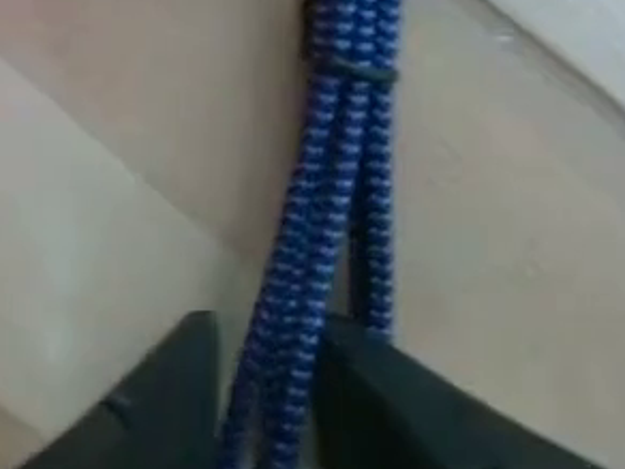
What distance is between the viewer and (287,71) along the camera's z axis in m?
0.10

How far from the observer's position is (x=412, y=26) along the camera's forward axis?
9.9 cm

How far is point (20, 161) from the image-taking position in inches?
3.65

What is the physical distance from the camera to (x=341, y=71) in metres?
0.09

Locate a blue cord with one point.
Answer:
(339, 127)

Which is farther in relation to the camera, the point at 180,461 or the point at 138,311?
the point at 138,311

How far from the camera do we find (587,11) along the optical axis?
4.01 inches

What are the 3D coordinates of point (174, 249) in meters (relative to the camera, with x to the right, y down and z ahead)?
(-0.020, 0.002, 0.097)

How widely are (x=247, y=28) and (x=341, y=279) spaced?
0.04m

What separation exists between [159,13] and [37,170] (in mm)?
28

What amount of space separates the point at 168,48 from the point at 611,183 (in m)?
0.07

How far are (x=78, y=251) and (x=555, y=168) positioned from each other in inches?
2.67

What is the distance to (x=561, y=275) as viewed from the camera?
104 millimetres

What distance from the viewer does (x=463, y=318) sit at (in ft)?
0.34

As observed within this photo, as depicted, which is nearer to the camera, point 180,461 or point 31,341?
point 180,461

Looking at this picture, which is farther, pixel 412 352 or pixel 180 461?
pixel 412 352

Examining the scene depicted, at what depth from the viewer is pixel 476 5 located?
0.10 metres

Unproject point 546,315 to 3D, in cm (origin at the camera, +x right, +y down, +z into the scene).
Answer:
(3.3, 1.1, 10.5)
